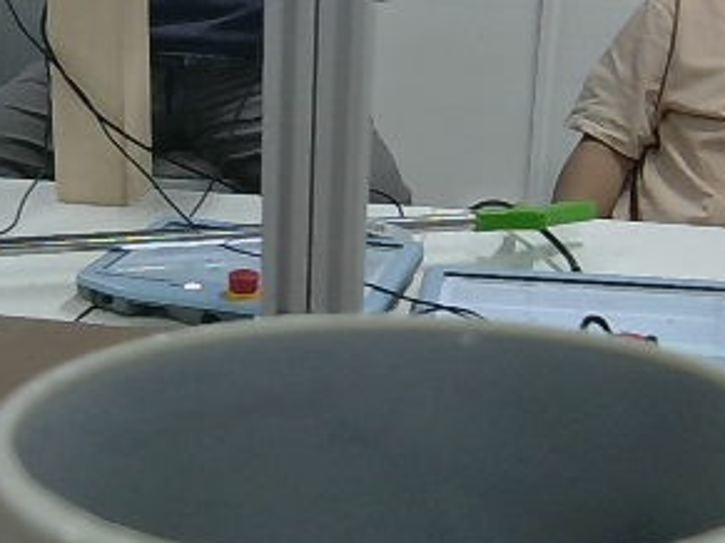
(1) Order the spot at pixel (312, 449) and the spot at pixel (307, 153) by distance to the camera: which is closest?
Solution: The spot at pixel (312, 449)
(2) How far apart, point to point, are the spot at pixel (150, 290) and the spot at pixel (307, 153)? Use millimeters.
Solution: 413 mm
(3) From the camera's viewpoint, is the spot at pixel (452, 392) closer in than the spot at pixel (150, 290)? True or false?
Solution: True
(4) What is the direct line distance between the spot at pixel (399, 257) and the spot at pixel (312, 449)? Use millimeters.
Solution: 988 mm
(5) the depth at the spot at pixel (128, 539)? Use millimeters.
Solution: 88 mm
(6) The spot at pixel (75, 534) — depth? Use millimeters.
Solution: 90 mm
